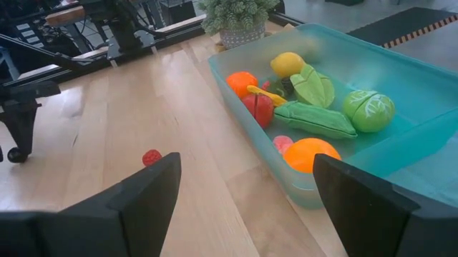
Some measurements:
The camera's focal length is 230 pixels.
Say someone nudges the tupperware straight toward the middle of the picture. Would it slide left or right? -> Left.
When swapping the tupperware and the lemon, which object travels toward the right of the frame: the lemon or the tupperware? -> The lemon.
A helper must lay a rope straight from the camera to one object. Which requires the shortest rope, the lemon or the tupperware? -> The tupperware.
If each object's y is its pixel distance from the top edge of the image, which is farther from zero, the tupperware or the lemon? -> The tupperware.
